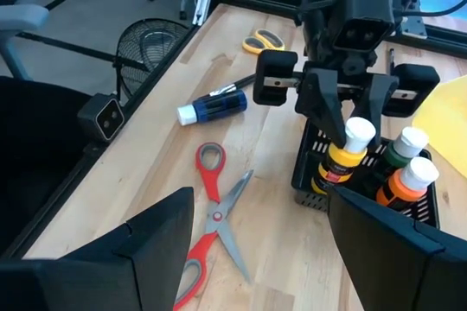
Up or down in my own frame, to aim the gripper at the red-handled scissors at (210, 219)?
down
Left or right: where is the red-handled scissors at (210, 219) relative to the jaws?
left
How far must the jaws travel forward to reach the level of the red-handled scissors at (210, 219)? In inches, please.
6.9
